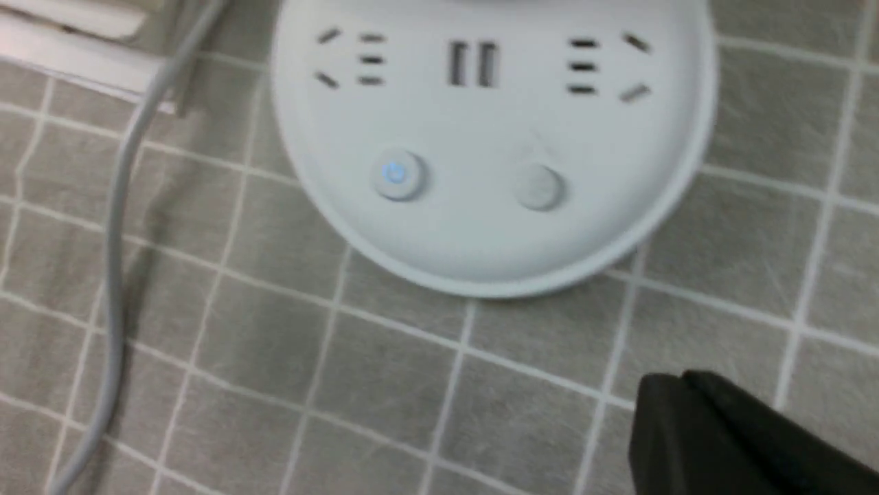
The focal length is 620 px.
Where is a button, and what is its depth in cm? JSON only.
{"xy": [398, 169], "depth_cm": 18.4}
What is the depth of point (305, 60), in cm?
19.5
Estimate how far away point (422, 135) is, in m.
0.18
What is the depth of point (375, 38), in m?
0.19
